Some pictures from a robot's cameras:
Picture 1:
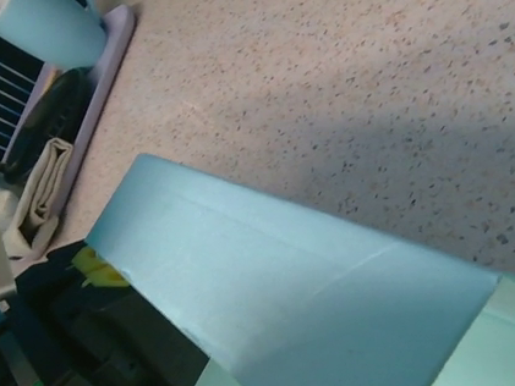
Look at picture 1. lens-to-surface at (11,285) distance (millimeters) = 151
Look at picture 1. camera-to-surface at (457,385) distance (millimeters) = 166
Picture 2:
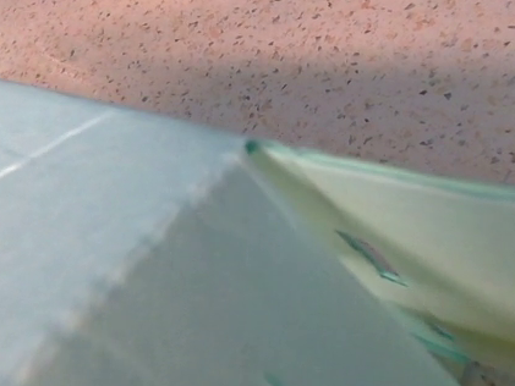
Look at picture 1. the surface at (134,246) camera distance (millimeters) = 154
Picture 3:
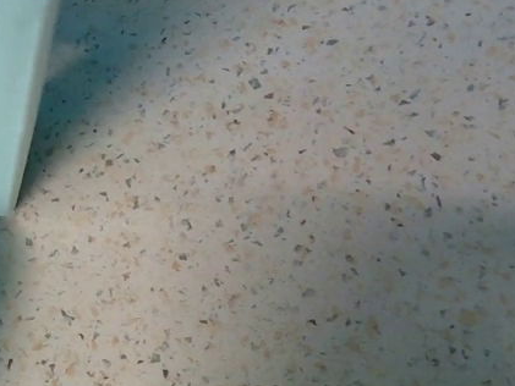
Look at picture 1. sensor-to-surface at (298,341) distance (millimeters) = 89
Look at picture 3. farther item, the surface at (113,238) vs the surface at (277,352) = surface at (113,238)
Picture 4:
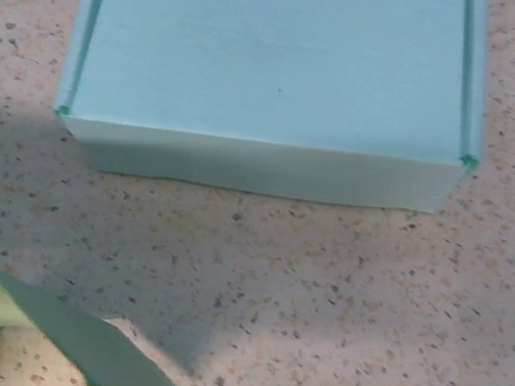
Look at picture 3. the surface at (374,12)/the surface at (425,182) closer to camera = surface at (425,182)
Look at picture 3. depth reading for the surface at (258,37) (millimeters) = 170
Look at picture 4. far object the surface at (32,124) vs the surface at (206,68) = surface at (32,124)
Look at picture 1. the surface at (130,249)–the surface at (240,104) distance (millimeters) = 209
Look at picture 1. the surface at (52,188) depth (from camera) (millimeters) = 463
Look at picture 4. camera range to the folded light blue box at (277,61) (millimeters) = 181
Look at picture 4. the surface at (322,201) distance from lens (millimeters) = 206
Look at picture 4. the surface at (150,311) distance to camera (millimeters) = 192
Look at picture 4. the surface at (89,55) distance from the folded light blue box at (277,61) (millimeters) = 69
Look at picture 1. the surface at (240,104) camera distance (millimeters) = 345
